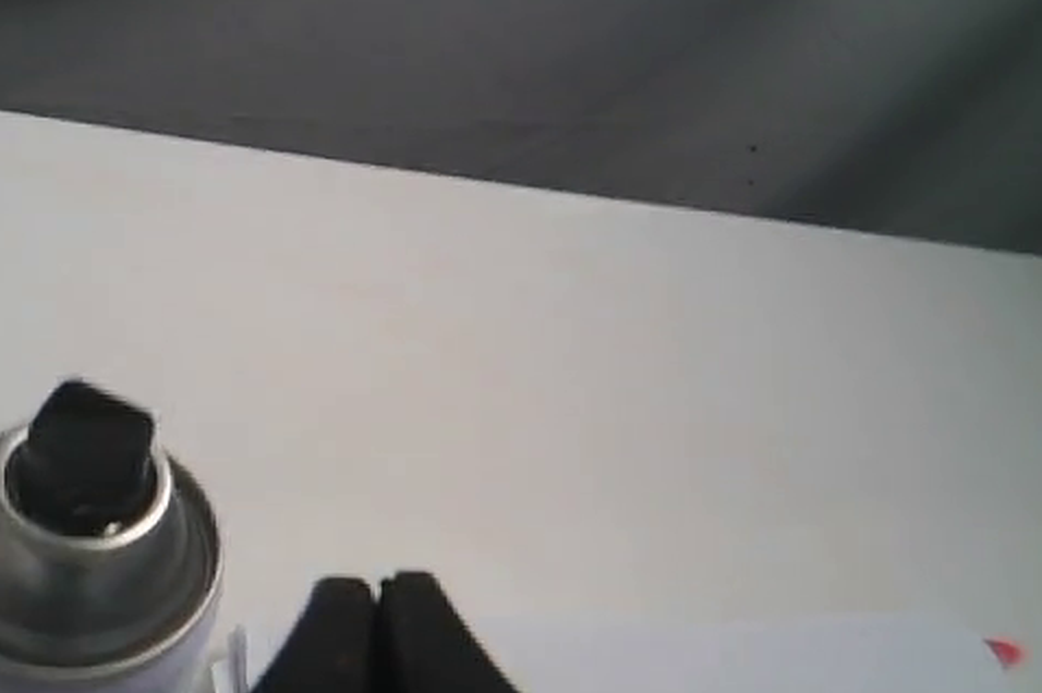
Edge to edge, the black nozzle at (x=81, y=478) spans 0.9 in.
The distance between the camera and the can comes out to 7.4 in.
The black nozzle at (x=81, y=478) sits 7.3 in from the camera.
